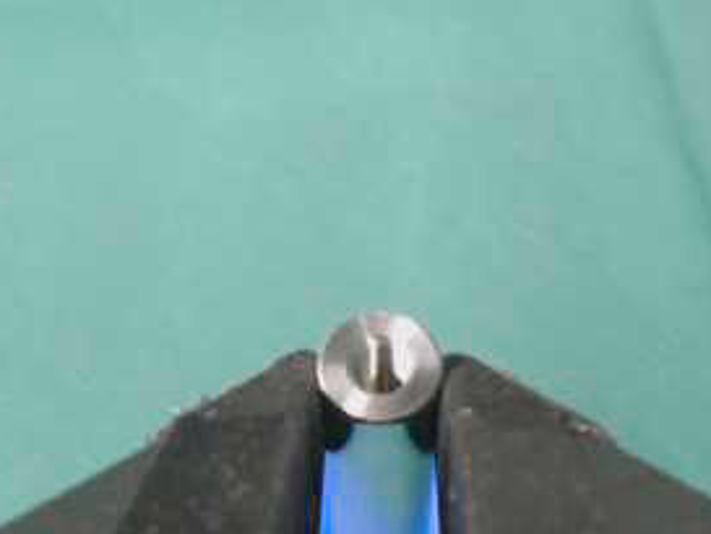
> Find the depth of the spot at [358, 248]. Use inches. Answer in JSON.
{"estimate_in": 12.5}
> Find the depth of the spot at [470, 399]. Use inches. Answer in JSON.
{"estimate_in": 5.4}
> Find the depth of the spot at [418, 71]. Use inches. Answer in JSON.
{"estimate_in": 13.4}
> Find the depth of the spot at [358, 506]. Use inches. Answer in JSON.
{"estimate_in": 6.2}
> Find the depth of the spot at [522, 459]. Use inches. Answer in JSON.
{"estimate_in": 4.8}
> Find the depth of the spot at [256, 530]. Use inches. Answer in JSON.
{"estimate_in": 4.3}
